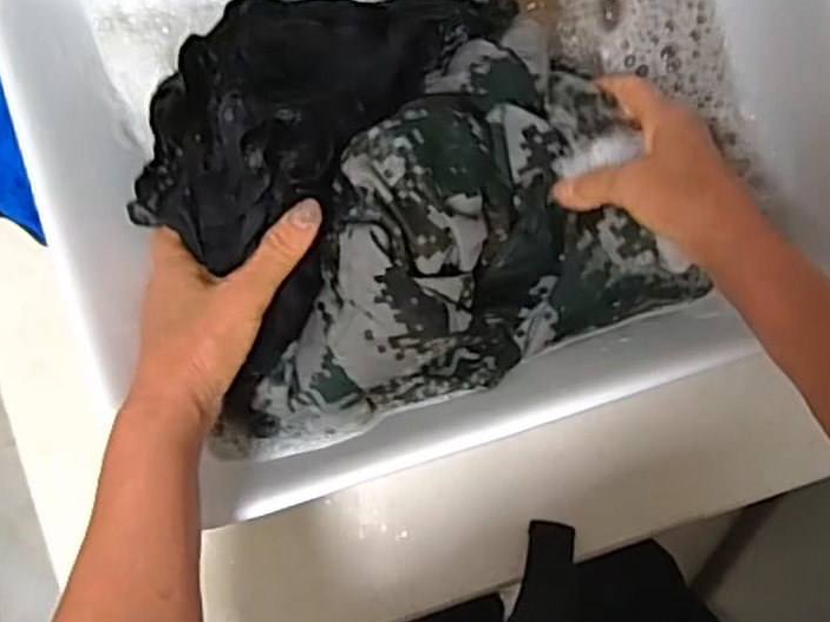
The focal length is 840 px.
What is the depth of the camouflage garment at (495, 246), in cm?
50.1
